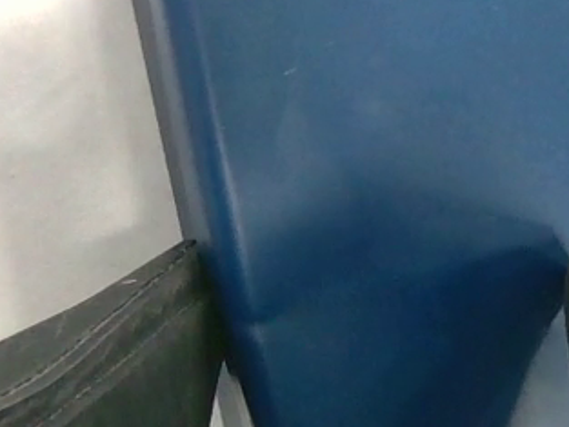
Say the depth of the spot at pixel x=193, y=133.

Its depth is about 4.8 in.

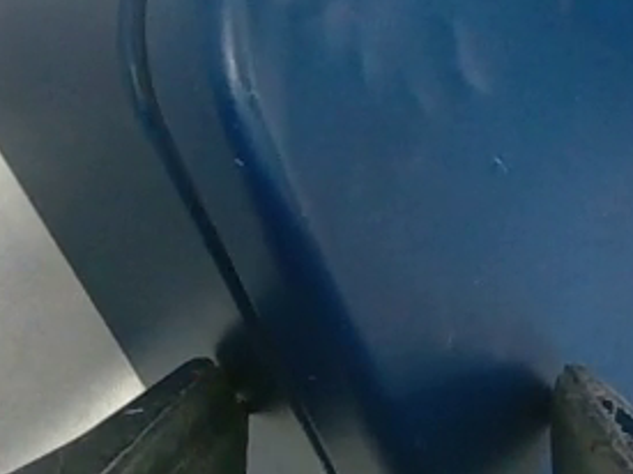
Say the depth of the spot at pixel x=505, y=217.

Its depth is about 5.4 in.

